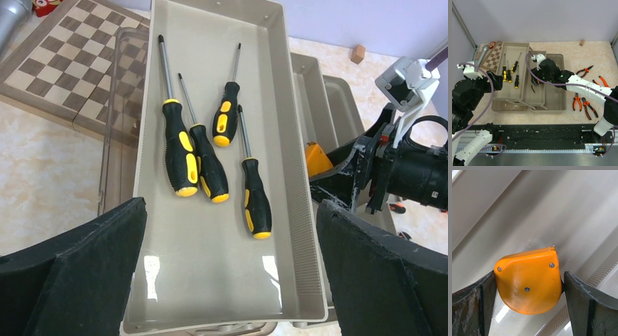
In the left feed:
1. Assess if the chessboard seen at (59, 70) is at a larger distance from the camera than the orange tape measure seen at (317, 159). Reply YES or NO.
YES
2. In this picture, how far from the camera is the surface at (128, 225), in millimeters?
127 millimeters
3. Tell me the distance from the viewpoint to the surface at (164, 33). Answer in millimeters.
361 millimeters
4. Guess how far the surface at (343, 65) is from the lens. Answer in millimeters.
807 millimeters
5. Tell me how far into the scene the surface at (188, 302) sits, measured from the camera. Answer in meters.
0.260 meters
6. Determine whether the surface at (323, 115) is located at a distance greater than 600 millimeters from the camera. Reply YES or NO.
NO
